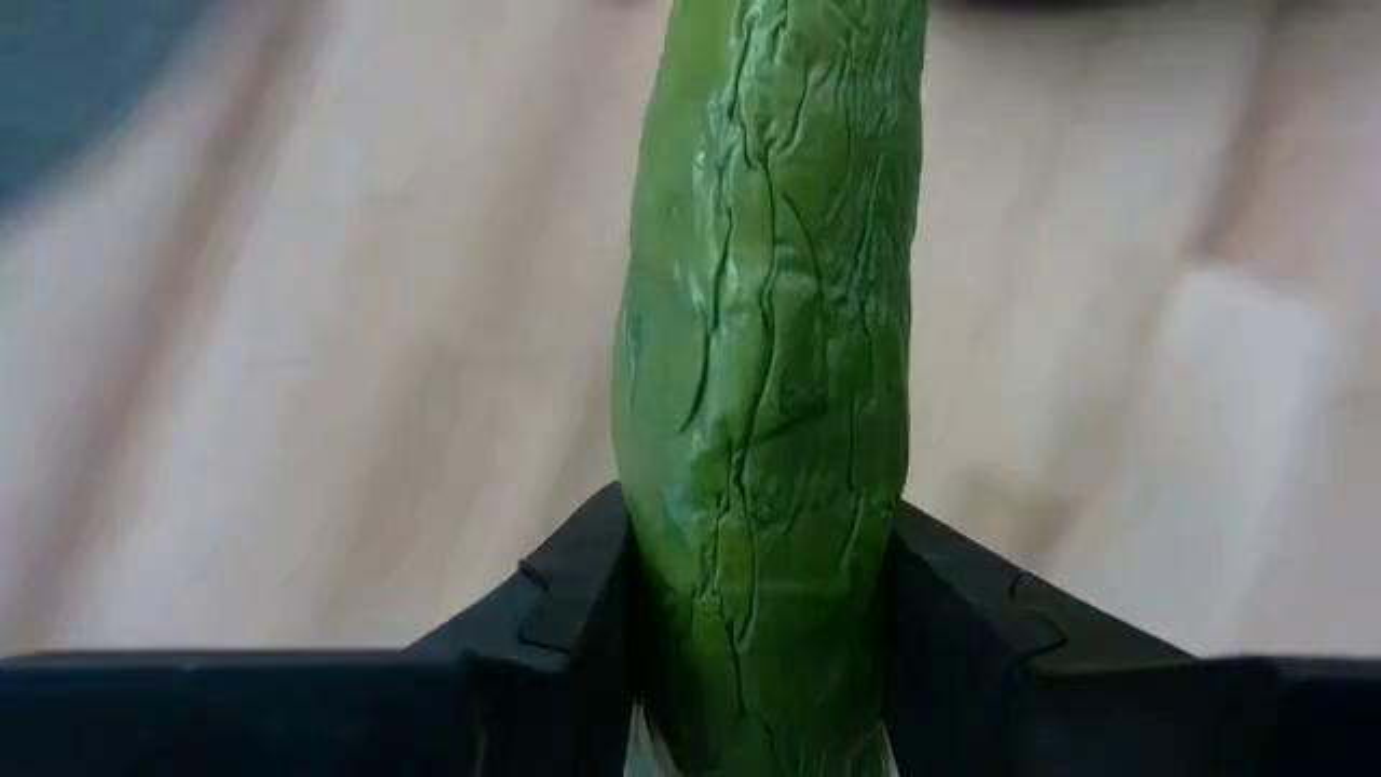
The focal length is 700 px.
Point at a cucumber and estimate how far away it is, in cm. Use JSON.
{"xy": [764, 316], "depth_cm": 7.1}
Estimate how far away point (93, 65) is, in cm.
15.5
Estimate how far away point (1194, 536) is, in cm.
17.1
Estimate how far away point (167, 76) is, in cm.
15.6
